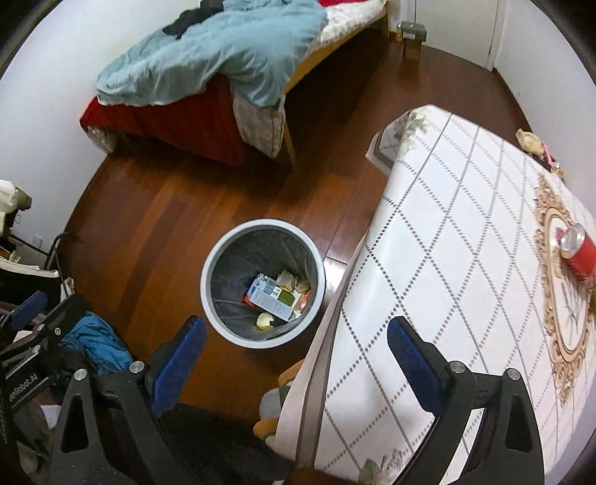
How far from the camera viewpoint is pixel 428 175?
0.255 meters

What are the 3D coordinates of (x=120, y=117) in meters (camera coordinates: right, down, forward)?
(-0.923, -0.713, 0.780)

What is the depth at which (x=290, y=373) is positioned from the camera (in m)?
0.303

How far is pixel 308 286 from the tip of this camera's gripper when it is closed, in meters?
0.495

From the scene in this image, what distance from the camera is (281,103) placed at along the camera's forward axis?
49.6cm

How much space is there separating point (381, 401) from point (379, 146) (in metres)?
0.491

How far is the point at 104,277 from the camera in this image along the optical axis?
84.4 centimetres

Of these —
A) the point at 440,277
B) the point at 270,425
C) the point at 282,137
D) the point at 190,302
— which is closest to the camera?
the point at 440,277

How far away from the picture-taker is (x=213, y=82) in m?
0.466

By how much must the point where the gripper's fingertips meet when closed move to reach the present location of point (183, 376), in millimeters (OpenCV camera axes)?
(-47, 13, -53)

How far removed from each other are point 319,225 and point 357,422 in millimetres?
622

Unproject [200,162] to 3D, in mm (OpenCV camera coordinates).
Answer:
(-447, -425, 956)

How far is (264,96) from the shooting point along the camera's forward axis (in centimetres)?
44.5

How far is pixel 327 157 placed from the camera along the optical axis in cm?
83.7

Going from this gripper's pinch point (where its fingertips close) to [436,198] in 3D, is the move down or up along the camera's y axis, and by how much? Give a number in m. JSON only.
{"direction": "up", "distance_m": 0.104}

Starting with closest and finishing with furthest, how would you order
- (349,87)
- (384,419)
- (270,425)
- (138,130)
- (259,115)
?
(384,419), (270,425), (259,115), (138,130), (349,87)

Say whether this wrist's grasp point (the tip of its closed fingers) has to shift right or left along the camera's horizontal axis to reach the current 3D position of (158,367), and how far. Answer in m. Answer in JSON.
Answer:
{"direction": "left", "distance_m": 0.049}

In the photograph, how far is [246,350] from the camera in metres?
0.641

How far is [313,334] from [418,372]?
0.586m

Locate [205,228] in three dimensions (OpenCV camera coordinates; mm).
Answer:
(-339, -92, 818)

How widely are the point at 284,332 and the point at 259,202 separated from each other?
533mm

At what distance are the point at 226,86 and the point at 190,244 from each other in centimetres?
57.0

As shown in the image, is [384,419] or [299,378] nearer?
[384,419]

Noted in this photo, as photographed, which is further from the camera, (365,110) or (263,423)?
(365,110)

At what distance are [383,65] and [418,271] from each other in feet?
5.347

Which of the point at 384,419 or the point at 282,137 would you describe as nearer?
the point at 384,419

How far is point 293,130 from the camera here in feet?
3.034
